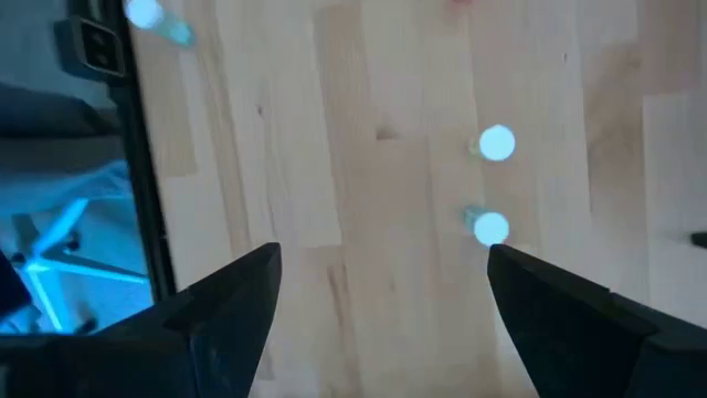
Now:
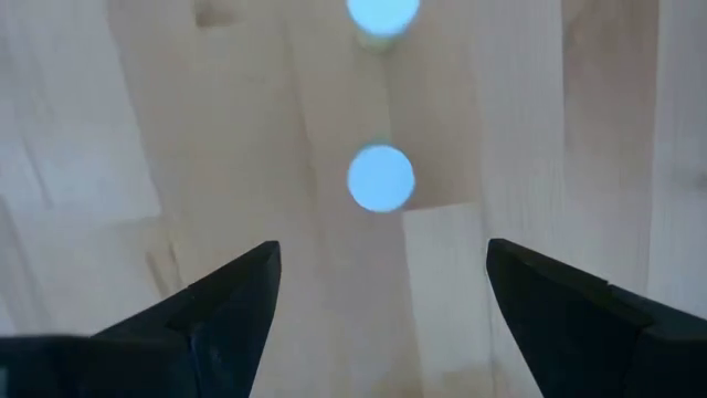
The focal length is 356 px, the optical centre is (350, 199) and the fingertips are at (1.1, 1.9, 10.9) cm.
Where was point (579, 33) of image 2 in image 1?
[597, 149]
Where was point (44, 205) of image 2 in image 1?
[272, 233]
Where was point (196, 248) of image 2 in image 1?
[360, 271]
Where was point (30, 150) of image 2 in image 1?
[269, 194]
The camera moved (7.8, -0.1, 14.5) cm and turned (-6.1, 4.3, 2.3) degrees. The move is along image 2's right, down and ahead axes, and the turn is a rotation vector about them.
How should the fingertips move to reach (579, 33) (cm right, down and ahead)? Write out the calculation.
Same point in image 1: (597, 149)
Lens distortion: small
Without the rotation = (597, 149) rotated by (6.1, -4.3, -2.3) degrees = (561, 104)
Disparity in y = 104 - 33 = 71 px
Pixels from centre = 104 - 199 = -95 px
Depth = (focal length * move down - pixels from centre * move ahead) / disparity = (356 * (-0.1) - (-95) * 14.5) / 71 = (-35.6 - (-1377.5)) / 71 = 1341.9 / 71 = 18.9 cm
Right of the camera ≈ 12.3 cm
Down from the camera ≈ -8.9 cm
From the fingertips = (right, down, depth) - fingertips = (12.3, -8.9, 18.9) - (1.1, 1.9, 10.9) = (11.2, -10.8, 8.0) cm
Would the fingertips close on that exact spot? no
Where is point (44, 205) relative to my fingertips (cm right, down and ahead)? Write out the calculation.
Same point in image 1: (272, 233)
Lens distortion: small
Without the rotation = (272, 233) rotated by (6.1, -4.3, -2.3) degrees = (245, 199)
Disparity in x = 245 - 44 = 201 px
Pixels from centre = 245 - 350 = -105 px
Depth = (focal length * move right - pixels from centre * move ahead) / disparity = (356 * 7.8 - (-105) * 14.5) / 201 = (2776.8 - (-1522.5)) / 201 = 4299.3 / 201 = 21.4 cm
Right of the camera ≈ -18.7 cm
Down from the camera ≈ 0.4 cm
From the fingertips = (right, down, depth) - fingertips = (-18.7, 0.4, 21.4) - (1.1, 1.9, 10.9) = (-19.8, -1.5, 10.5) cm
Would the fingertips close on that exact spot? no
